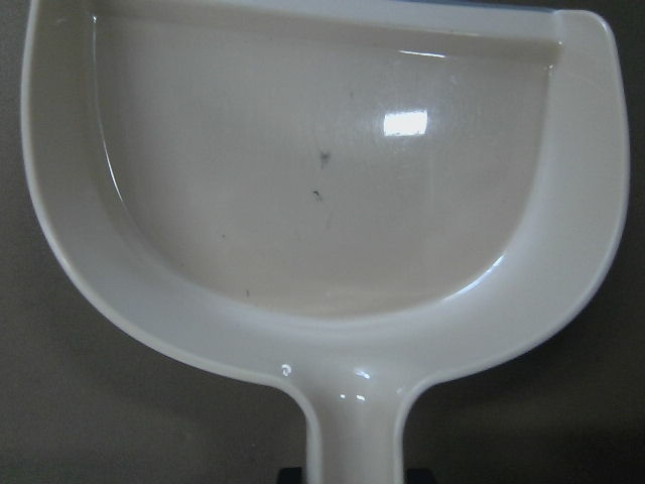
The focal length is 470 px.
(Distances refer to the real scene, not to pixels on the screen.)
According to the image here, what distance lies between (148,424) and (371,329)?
111mm

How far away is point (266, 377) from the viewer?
16.1 centimetres

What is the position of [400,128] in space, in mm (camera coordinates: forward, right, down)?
(217, 36, -54)

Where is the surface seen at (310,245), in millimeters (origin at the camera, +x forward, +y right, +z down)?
(210, -5, 0)

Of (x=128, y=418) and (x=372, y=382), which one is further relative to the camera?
(x=128, y=418)

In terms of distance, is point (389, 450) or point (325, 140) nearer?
point (389, 450)

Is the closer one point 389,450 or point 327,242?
point 389,450

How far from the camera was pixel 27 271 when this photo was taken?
20.4 cm

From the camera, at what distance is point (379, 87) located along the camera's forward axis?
0.217m

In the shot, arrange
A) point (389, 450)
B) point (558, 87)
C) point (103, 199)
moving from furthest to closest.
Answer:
1. point (558, 87)
2. point (103, 199)
3. point (389, 450)

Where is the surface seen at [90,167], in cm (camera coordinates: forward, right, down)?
(19.8, -9.8, -3.3)

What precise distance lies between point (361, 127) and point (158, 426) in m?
0.165

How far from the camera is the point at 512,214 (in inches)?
8.81

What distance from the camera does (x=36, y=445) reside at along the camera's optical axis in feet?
0.680

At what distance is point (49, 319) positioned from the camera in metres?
0.206

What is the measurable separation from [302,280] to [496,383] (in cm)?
11.4

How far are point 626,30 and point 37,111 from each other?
283mm

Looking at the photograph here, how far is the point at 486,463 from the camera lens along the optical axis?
237 mm

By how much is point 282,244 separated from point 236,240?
0.021 metres

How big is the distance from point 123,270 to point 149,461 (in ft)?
0.306

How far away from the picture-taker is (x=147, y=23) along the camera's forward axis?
205mm

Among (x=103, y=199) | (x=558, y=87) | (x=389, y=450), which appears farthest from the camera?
(x=558, y=87)

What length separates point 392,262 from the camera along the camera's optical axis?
0.215 metres
